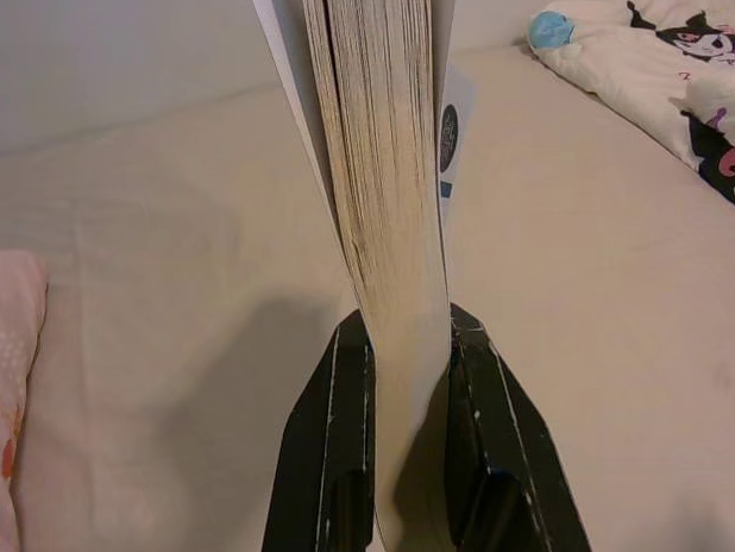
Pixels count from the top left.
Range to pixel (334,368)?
It's 76 mm away.

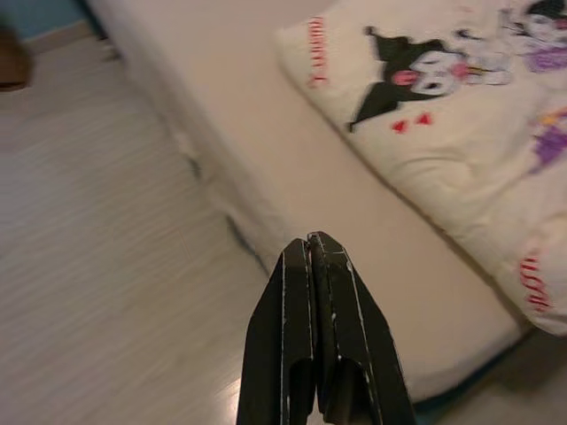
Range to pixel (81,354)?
It's 853 mm away.

